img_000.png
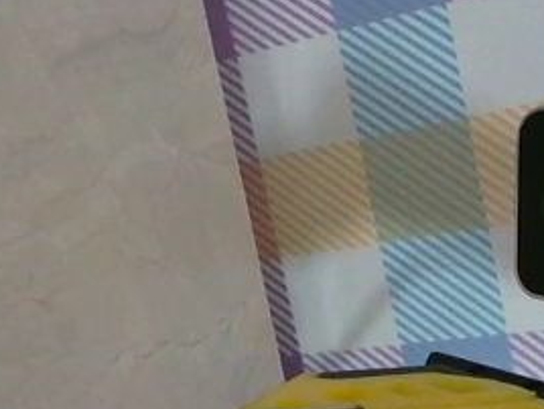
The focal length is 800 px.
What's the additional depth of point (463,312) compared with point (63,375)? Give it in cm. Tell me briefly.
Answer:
27.6 cm more distance.
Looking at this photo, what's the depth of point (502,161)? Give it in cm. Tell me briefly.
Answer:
62.2 cm or so.
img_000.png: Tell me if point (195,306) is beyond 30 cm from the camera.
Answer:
yes
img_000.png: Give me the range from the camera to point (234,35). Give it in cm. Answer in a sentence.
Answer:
I'd estimate 67.6 cm.
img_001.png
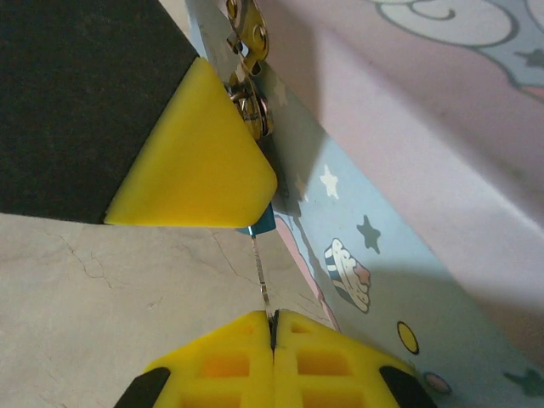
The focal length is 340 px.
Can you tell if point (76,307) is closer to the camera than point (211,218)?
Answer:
no
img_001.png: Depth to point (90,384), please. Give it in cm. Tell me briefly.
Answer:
Approximately 18.1 cm.
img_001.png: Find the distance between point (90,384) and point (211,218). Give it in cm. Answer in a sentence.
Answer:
I get 16.5 cm.
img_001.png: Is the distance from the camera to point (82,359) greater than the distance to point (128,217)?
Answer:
yes
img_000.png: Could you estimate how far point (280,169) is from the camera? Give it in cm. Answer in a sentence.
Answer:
That's 68.3 cm.
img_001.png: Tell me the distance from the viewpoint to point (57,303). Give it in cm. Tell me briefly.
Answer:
About 21.7 cm.
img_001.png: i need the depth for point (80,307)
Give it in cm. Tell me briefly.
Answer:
Estimated at 20.8 cm.
